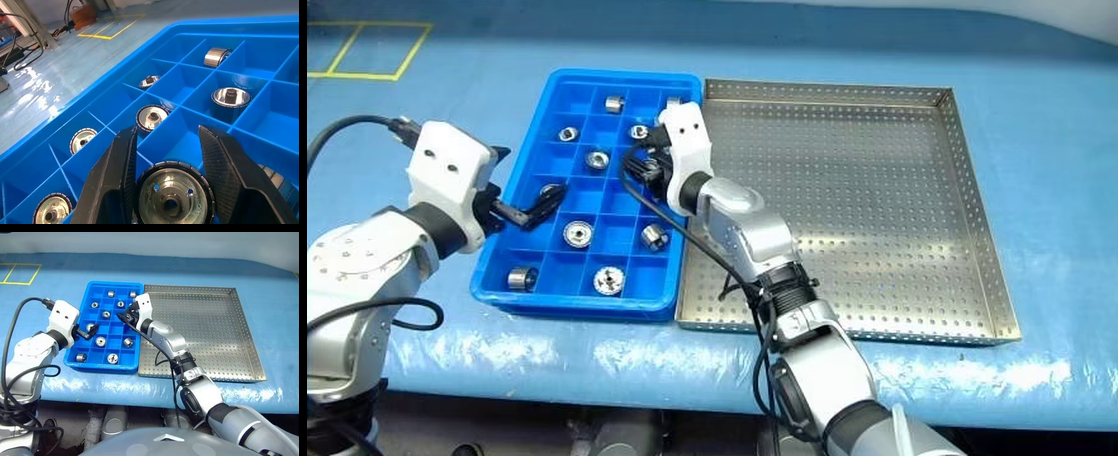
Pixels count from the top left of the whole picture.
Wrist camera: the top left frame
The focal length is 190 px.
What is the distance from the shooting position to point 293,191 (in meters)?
0.104

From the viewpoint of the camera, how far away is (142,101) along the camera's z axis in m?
0.206

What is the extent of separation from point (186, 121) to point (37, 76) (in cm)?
55.7

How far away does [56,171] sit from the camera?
0.167 meters

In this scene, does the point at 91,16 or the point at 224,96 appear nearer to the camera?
the point at 224,96

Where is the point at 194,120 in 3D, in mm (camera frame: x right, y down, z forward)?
(44, 7, 167)

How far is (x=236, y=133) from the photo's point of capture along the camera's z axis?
0.436 ft

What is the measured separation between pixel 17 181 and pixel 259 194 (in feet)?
0.728

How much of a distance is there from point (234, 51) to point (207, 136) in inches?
5.80

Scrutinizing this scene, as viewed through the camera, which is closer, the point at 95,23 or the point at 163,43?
the point at 163,43

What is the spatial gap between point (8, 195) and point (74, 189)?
7.9cm

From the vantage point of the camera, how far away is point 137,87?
0.235m

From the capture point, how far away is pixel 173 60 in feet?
0.875

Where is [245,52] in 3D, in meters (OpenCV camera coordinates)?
(0.113, -0.068, 0.206)

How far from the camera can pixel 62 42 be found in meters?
0.757

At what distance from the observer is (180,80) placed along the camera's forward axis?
9.09 inches

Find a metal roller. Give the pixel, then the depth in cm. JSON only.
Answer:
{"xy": [172, 197], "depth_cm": 7.3}
